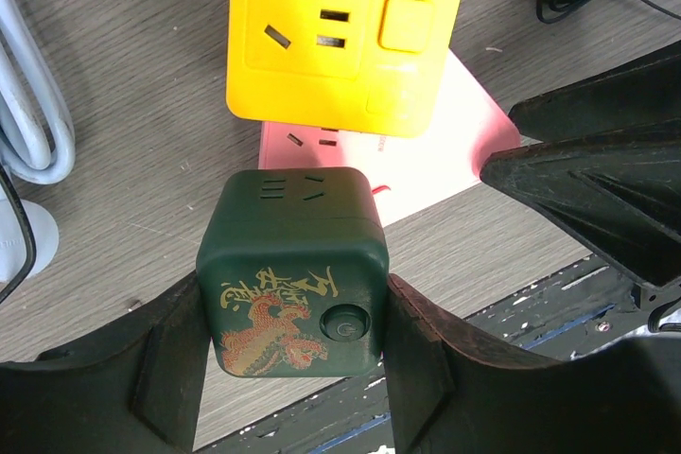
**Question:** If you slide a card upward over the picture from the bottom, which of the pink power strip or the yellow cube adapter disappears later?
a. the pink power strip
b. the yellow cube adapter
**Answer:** b. the yellow cube adapter

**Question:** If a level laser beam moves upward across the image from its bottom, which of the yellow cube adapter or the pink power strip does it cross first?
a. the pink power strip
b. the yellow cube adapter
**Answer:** a. the pink power strip

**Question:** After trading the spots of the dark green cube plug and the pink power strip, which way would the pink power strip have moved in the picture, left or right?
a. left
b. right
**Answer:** a. left

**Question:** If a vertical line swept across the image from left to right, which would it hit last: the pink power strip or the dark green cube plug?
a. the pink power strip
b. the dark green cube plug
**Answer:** a. the pink power strip

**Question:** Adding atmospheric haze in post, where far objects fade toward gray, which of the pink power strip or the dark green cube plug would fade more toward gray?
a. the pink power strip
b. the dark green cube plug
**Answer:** a. the pink power strip

